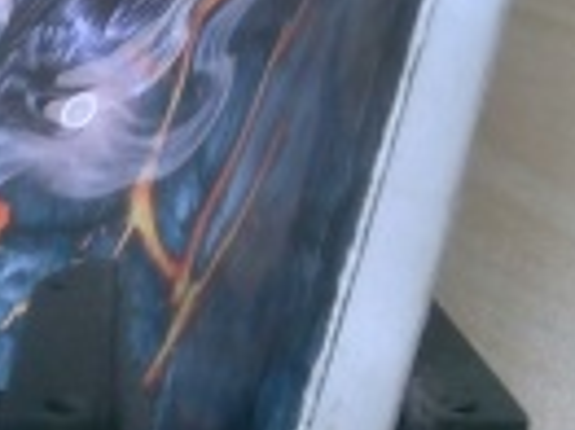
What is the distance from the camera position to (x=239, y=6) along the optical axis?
154 millimetres

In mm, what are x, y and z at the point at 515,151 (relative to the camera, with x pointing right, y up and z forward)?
(35, 10, 159)

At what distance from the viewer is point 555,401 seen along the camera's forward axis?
140mm

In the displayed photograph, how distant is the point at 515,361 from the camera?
0.144m

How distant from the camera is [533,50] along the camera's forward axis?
16.7 cm

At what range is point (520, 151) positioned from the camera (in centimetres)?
15.9

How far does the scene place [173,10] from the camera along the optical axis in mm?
165

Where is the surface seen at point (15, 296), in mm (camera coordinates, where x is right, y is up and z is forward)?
(-44, -13, 148)

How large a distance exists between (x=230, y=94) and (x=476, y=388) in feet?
0.240

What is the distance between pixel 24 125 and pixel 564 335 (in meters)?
0.094

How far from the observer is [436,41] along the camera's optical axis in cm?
7.6

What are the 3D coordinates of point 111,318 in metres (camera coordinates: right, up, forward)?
(-0.017, -0.010, 0.089)

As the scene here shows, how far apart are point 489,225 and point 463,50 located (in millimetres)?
81

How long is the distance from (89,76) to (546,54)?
0.076 m

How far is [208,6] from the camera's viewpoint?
16.1 centimetres

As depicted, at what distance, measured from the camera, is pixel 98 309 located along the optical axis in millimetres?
89
